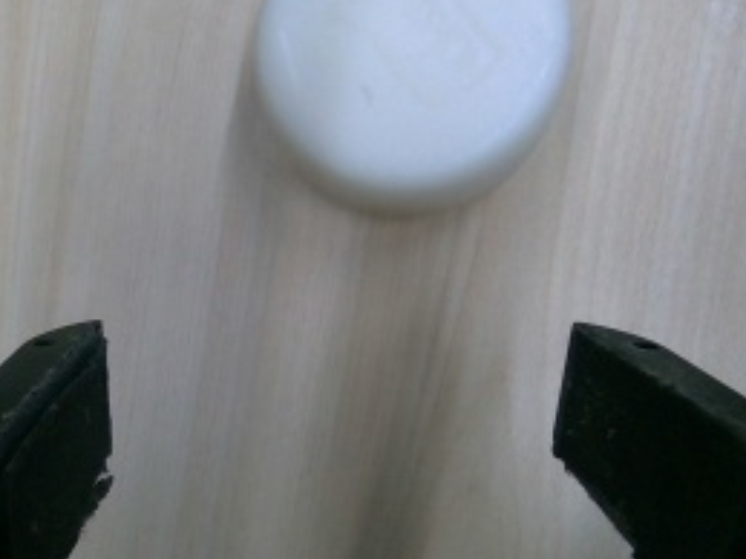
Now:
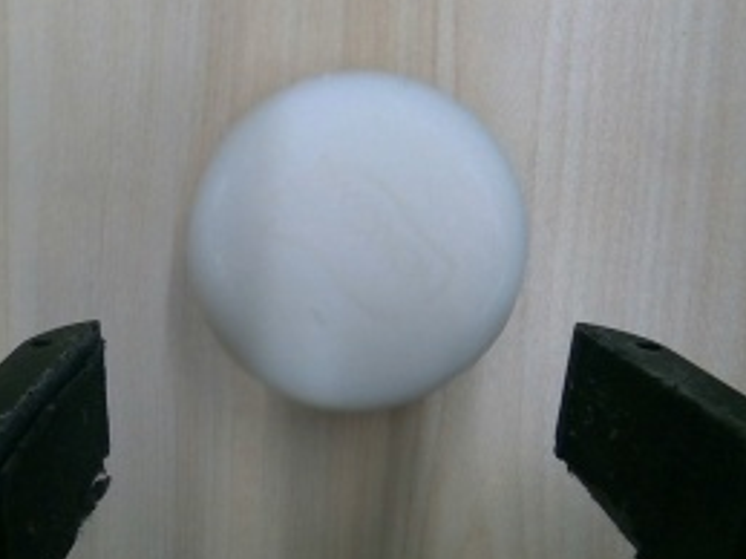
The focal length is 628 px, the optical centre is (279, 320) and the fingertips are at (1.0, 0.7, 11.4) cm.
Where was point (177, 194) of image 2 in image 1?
[249, 15]
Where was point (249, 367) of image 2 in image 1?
[302, 159]
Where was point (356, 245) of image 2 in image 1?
[410, 28]
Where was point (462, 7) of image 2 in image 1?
out of view
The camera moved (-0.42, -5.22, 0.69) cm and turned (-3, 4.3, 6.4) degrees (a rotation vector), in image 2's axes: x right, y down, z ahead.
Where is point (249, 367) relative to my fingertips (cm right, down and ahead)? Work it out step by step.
In image 1: (302, 159)
Lens distortion: small
Without the rotation = (302, 159) rotated by (3, -4.3, -6.4) degrees = (235, 124)
Disparity in y = 124 - 367 = -243 px
Pixels from centre = 124 - 320 = -196 px
Depth = (focal length * move down - pixels from centre * move ahead) / disparity = (628 * (-5.22) - (-196) * 0.69) / (-243) = (-3278.16 - (-135.24)) / (-243) = -3142.92 / (-243) = 12.9 cm
Right of the camera = (x - centre x) * depth / focal length = (249 - 279) * 12.9 / 628 = -0.6 cm
Down from the camera = (y - centre y) * depth / focal length = (367 - 320) * 12.9 / 628 = 1.0 cm
Offset = (right, down, depth) - fingertips = (-0.6, 1.0, 12.9) - (1.0, 0.7, 11.4) = (-1.6, 0.3, 1.5) cm
Between the fingers? maybe
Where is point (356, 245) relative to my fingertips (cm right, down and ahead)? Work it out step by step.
In image 1: (410, 28)
Lens distortion: small
Without the rotation = (410, 28) rotated by (3, -4.3, -6.4) degrees = (329, -20)
Disparity in y = -20 - 245 = -265 px
Pixels from centre = -20 - 320 = -340 px
Depth = (focal length * move down - pixels from centre * move ahead) / disparity = (628 * (-5.22) - (-340) * 0.69) / (-265) = (-3278.16 - (-234.6)) / (-265) = -3043.56 / (-265) = 11.5 cm
Right of the camera = (x - centre x) * depth / focal length = (356 - 279) * 11.5 / 628 = 1.4 cm
Down from the camera = (y - centre y) * depth / focal length = (245 - 320) * 11.5 / 628 = -1.4 cm
Offset = (right, down, depth) - fingertips = (1.4, -1.4, 11.5) - (1.0, 0.7, 11.4) = (0.4, -2.1, 0.1) cm
Between the fingers? no
